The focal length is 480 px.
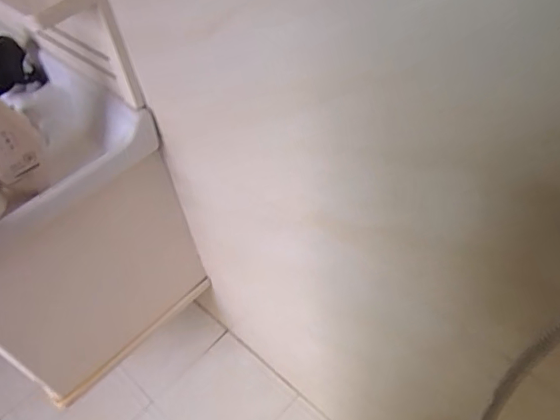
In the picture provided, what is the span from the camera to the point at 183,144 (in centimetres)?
92.0

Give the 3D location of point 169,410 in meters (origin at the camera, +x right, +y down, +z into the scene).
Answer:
(-0.329, 0.598, 1.392)

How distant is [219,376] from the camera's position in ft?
4.79

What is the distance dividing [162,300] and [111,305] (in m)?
0.13

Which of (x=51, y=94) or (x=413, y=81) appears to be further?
(x=51, y=94)

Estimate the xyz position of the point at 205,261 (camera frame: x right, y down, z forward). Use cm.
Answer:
(-19.5, 13.7, 124.9)

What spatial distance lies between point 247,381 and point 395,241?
103.2 centimetres

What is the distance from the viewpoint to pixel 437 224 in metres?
0.50

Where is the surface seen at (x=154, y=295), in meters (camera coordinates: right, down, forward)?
(-0.315, 0.214, 1.182)

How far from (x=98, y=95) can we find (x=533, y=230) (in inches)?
33.32

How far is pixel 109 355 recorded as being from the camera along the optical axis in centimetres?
117.0

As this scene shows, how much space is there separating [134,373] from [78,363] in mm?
357

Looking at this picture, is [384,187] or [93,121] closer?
[384,187]

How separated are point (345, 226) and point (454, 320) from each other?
175 mm

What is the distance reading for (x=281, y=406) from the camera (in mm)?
1379

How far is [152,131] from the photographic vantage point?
0.93m

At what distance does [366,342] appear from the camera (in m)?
0.77

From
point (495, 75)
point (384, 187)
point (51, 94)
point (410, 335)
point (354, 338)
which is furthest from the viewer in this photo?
point (51, 94)

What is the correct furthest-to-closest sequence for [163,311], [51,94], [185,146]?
[163,311] > [51,94] > [185,146]

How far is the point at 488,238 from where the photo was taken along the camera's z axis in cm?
45.8

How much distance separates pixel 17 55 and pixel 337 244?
2.863ft

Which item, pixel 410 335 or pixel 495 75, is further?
pixel 410 335

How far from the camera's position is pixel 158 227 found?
1075 millimetres
